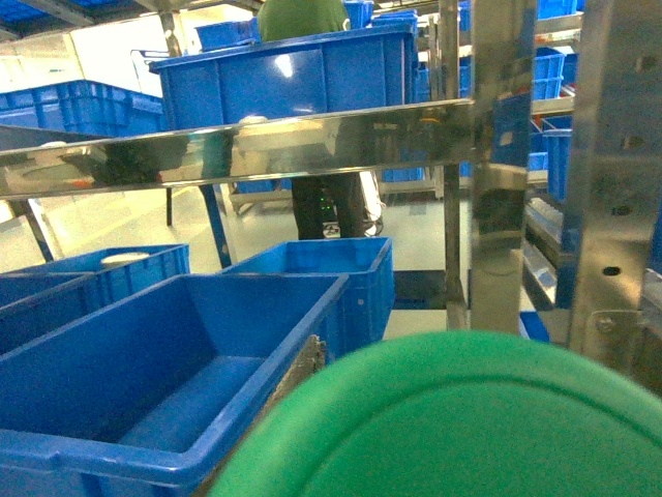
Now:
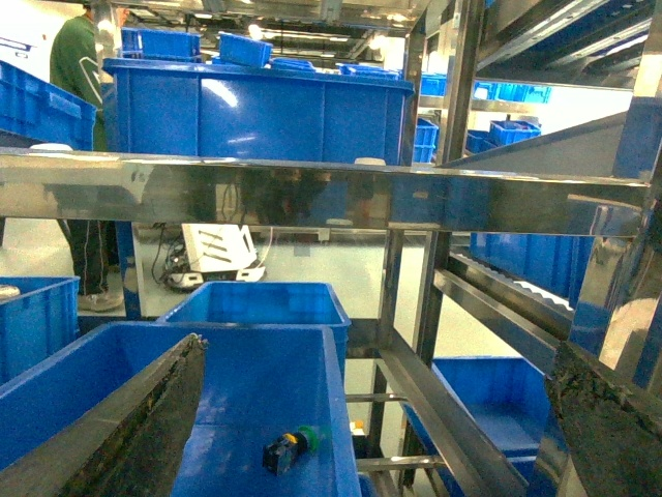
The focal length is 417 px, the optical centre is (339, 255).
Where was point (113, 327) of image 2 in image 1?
[179, 278]
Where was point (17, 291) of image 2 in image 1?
[146, 256]
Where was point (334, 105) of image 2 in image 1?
[334, 61]
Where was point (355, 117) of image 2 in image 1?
[354, 70]
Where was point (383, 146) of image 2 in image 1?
[384, 91]
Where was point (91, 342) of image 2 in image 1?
[158, 289]
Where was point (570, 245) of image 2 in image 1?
hidden
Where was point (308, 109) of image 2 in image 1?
[310, 70]
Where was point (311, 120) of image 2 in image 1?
[314, 81]
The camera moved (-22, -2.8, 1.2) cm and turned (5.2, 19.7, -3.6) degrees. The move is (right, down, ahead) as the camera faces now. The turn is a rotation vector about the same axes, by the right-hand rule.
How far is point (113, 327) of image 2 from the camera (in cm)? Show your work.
Match in image 1: (179, 278)
Lens distortion: small
With the camera's turn undone = (179, 278) rotated by (-5.2, -19.7, 3.6) degrees = (-25, 309)
Parallax in x = -25 - 113 = -138 px
Pixels from centre = -25 - 339 = -364 px
Depth = (focal length * move right - pixels from centre * move ahead) / parallax = (417 * (-22) - (-364) * 1.2) / (-138) = (-9174 - (-436.8)) / (-138) = -8737.2 / (-138) = 63.3 cm
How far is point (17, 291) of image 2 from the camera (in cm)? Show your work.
Match in image 1: (146, 256)
Lens distortion: small
With the camera's turn undone = (146, 256) rotated by (-5.2, -19.7, 3.6) degrees = (-73, 279)
Parallax in x = -73 - 17 = -90 px
Pixels from centre = -73 - 339 = -412 px
Depth = (focal length * move right - pixels from centre * move ahead) / parallax = (417 * (-22) - (-412) * 1.2) / (-90) = (-9174 - (-494.4)) / (-90) = -8679.6 / (-90) = 96.4 cm
